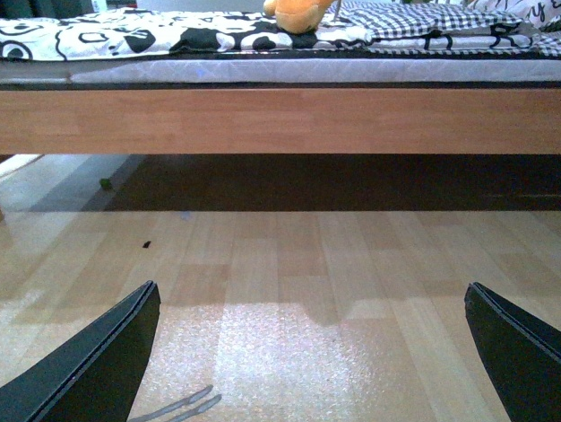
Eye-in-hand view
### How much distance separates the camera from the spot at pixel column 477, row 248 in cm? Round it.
102

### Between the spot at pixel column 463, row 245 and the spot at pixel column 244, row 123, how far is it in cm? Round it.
71

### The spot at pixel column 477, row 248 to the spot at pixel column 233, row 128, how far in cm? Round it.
76

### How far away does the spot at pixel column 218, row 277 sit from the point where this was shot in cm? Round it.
93

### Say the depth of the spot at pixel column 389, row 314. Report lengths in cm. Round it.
81

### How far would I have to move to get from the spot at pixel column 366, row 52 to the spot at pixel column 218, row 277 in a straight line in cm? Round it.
68

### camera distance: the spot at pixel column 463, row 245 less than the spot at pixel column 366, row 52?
Nope

